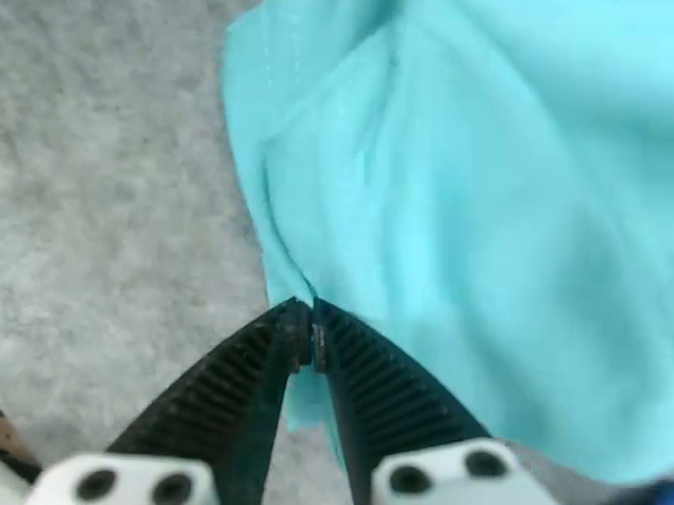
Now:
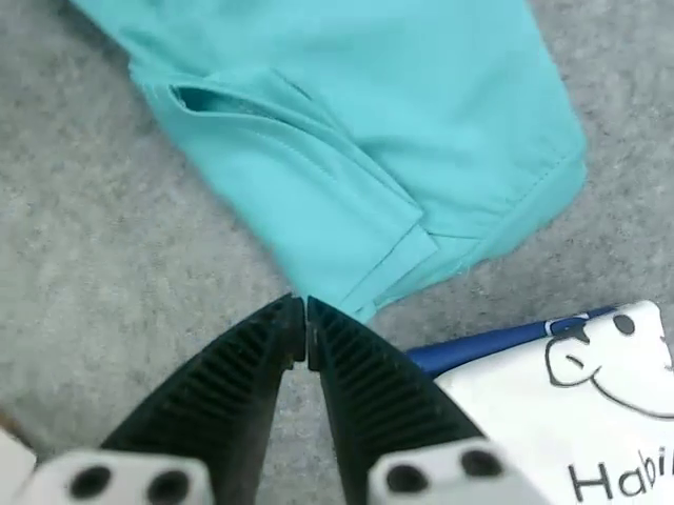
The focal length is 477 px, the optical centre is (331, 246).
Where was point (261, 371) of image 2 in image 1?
on the gripper
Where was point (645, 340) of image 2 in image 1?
out of view
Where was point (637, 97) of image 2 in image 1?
out of view
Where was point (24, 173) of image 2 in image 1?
[129, 82]
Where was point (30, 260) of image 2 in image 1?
[103, 235]
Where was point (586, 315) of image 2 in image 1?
out of view
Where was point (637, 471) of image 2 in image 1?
out of view
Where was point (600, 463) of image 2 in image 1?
out of view
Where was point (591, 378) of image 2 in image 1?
out of view
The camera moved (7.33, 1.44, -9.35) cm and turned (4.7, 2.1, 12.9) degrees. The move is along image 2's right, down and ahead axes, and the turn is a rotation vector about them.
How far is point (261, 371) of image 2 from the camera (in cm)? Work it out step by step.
In image 1: it moves with the camera, so can't triangulate
Depth ≈ 10.3 cm
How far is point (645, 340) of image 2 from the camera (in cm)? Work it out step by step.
In image 1: out of view, so can't triangulate
Depth ≈ 22.7 cm
